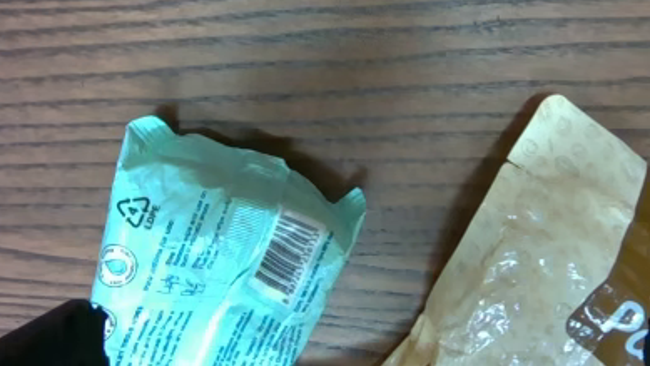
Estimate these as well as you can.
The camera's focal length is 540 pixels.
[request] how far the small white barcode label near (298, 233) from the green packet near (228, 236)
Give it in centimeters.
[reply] 2.1 cm
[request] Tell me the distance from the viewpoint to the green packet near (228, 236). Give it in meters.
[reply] 0.166 m
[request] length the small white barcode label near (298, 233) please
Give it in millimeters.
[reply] 28 mm
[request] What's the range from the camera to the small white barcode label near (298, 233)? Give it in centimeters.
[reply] 16.8 cm
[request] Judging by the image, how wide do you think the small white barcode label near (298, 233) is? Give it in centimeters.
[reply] 1.4 cm
